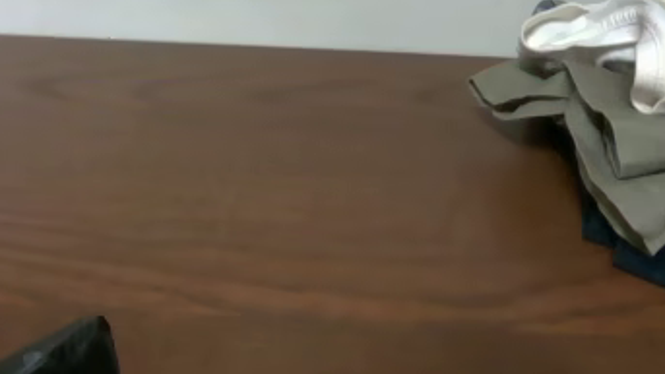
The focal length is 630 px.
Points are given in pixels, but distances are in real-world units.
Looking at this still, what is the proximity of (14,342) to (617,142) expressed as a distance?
0.318 metres

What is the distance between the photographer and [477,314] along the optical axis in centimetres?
32.8

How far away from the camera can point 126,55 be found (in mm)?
618

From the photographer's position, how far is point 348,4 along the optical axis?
1.933ft

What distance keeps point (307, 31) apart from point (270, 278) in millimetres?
322

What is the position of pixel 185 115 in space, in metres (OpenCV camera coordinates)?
(-0.114, -0.058, 0.516)

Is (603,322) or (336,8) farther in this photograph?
(336,8)

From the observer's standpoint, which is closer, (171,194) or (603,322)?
(603,322)

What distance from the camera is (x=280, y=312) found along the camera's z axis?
33.8cm

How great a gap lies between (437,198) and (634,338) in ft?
0.494

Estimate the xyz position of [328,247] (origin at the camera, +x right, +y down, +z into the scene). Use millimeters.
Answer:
(-1, 35, 379)

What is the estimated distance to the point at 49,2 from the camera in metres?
0.637

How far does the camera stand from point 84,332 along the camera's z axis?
0.313 feet

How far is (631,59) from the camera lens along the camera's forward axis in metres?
0.362

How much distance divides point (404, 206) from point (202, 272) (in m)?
0.129

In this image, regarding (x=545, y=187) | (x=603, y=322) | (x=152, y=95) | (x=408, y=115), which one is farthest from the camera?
(x=152, y=95)

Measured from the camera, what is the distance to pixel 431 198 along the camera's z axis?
0.412 metres

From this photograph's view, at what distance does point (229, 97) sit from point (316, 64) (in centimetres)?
9.6

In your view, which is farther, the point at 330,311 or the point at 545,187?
the point at 545,187

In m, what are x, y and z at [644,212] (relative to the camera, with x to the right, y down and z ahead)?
(0.162, 0.014, 0.309)

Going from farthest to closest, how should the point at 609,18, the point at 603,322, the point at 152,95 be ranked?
the point at 152,95 → the point at 609,18 → the point at 603,322

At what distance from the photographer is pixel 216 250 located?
381 millimetres

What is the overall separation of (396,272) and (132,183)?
194mm
